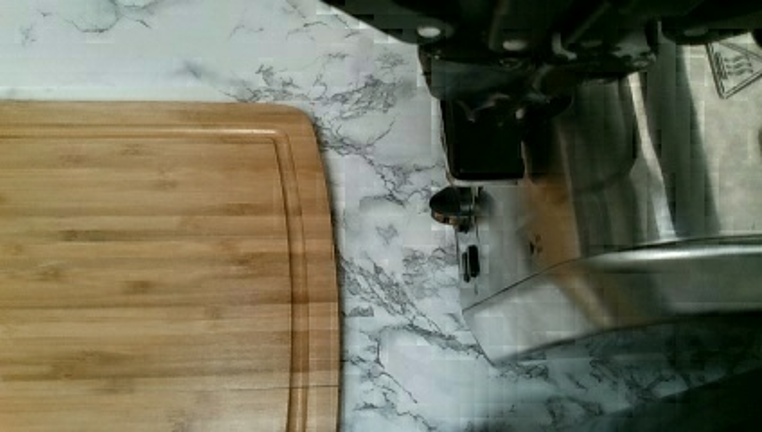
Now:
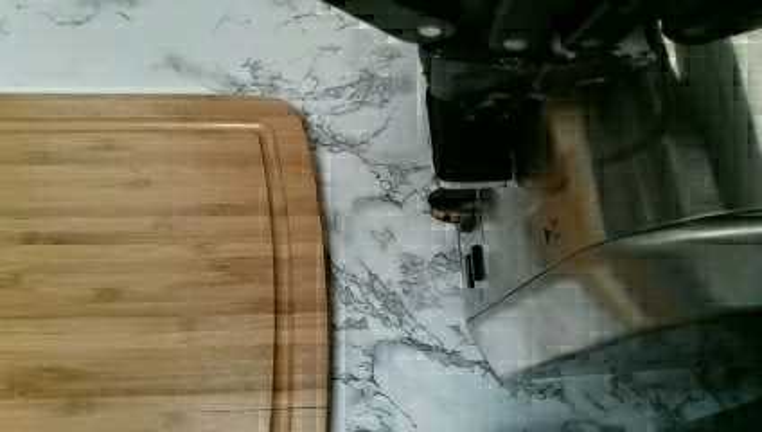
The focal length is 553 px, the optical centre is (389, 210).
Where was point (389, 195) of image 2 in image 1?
[392, 194]
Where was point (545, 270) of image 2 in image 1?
[529, 276]
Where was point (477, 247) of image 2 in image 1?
[472, 247]
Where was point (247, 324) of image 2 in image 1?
[266, 313]
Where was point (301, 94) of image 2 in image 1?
[310, 99]
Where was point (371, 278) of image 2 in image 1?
[376, 270]
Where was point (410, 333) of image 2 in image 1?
[412, 320]
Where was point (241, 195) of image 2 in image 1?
[259, 196]
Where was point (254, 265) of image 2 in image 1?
[272, 260]
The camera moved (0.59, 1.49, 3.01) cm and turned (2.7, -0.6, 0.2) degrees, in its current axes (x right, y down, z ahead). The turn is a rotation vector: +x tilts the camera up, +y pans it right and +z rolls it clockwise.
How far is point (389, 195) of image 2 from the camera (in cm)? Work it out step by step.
Same point in image 1: (392, 194)
Lens distortion: small
Without the rotation = (392, 194) rotated by (-2.7, 0.6, -0.2) degrees = (398, 220)
Disparity in y = 220 − 195 = 25 px
Pixels from centre = 220 − 210 = 10 px
Depth = (focal length × move down − pixels from centre × move ahead) / disparity = (553 × 1.49 − 10 × 3.01) / 25 = (823.97 − 30.1) / 25 = 793.87 / 25 = 31.8 cm
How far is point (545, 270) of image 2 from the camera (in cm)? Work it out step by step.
Same point in image 1: (529, 276)
Lens distortion: small
Without the rotation = (529, 276) rotated by (-2.7, 0.6, -0.2) degrees = (536, 302)
Disparity in y = 302 − 270 = 32 px
Pixels from centre = 302 − 210 = 92 px
Depth = (focal length × move down − pixels from centre × move ahead) / disparity = (553 × 1.49 − 92 × 3.01) / 32 = (823.97 − 276.92) / 32 = 547.05 / 32 = 17.1 cm
